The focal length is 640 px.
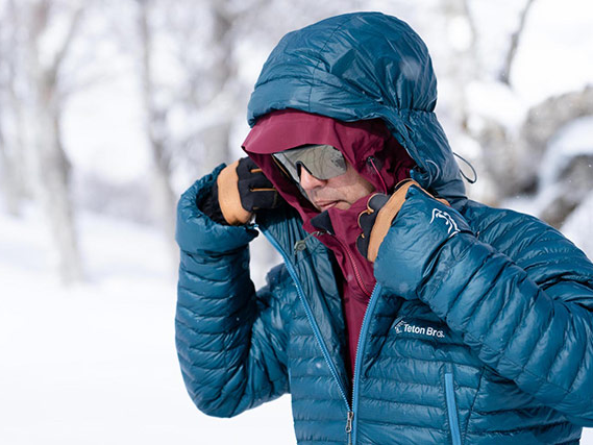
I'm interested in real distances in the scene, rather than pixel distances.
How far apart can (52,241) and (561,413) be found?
8761 millimetres

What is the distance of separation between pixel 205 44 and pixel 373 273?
31.9 feet

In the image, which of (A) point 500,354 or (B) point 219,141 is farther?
(B) point 219,141

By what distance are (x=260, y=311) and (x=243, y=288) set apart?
10 centimetres

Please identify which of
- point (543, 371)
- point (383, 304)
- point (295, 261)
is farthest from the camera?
point (295, 261)

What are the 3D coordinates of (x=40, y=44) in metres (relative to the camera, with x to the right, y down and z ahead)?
(-3.28, -2.28, 8.24)

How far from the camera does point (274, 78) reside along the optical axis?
134 cm

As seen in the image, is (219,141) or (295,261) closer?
(295,261)

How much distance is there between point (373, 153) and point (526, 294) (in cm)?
46

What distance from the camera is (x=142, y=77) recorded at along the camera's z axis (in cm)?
1099

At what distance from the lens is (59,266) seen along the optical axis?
8.93 m

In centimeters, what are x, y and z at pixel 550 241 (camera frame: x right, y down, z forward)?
(46, 3, 117)

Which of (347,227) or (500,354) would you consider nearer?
(500,354)

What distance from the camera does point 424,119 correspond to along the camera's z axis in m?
1.34

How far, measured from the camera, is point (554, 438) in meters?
1.22

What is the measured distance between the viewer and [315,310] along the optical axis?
1408mm

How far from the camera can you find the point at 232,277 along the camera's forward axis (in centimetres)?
155

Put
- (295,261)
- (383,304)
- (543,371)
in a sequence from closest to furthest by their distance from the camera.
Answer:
(543,371) < (383,304) < (295,261)

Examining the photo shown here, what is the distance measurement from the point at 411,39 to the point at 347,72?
184mm

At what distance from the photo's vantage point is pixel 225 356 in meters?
1.55

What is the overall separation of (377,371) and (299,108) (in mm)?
548

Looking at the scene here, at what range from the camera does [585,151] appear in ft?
15.8

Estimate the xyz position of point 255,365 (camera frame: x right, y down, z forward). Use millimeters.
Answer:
(-101, 356, 1606)
